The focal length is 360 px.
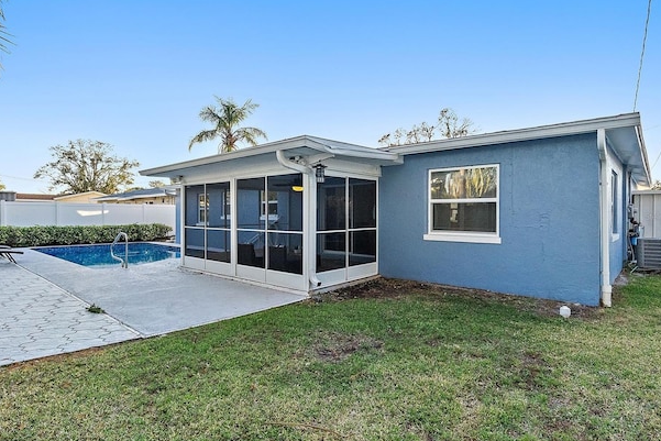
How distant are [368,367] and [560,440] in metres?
1.69

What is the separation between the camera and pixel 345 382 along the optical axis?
3.44 meters

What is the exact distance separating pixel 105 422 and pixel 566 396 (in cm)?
374

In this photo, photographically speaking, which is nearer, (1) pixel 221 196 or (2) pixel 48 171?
(1) pixel 221 196

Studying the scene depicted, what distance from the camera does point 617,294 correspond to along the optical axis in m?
6.89

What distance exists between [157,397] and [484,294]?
579 cm

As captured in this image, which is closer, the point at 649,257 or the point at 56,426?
the point at 56,426

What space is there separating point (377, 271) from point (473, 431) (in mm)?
6062

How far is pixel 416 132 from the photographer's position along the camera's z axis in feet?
79.0

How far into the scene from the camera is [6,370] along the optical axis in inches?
146

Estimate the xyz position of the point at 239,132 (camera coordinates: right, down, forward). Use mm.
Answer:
(-5426, -5255, 21665)

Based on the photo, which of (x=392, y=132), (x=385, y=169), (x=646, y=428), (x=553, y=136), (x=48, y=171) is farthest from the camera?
(x=48, y=171)

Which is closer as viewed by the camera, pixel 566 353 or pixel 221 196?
pixel 566 353

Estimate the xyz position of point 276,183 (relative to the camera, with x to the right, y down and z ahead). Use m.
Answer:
(-1.11, -0.78, 7.52)

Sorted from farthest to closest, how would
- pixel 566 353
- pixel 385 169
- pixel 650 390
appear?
pixel 385 169 → pixel 566 353 → pixel 650 390

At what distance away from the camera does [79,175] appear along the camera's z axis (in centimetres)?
3353

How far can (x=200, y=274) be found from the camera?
9.45 metres

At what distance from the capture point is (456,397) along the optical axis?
10.2 feet

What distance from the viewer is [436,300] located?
21.2 feet

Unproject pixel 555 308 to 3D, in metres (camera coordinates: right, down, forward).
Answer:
(3.68, 1.43, 5.95)

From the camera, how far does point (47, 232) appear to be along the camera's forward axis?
53.9ft

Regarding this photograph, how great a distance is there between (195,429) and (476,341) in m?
3.30

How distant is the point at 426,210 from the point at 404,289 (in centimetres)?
175
